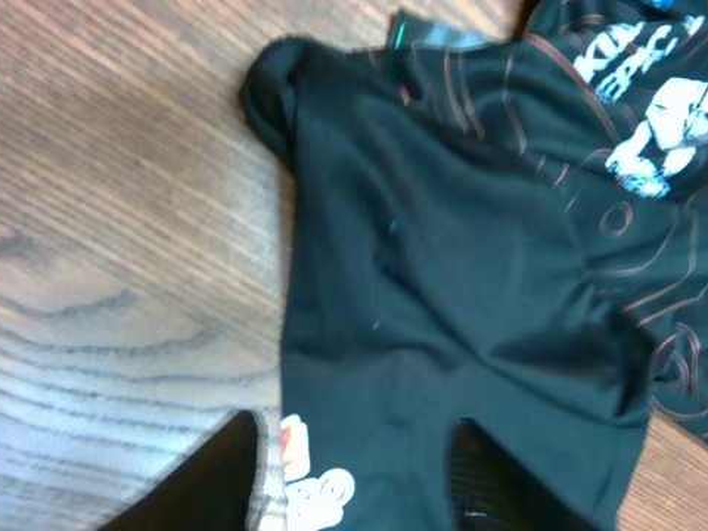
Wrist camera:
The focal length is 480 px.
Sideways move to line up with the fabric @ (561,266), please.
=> right 8.4 centimeters
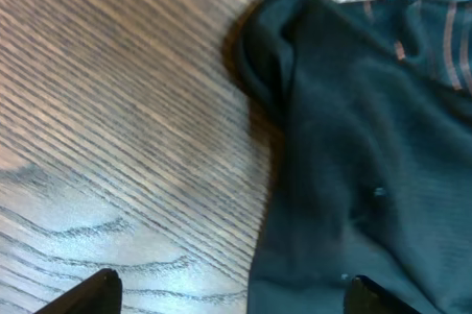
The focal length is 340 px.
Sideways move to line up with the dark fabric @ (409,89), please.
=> right 6.0 centimeters
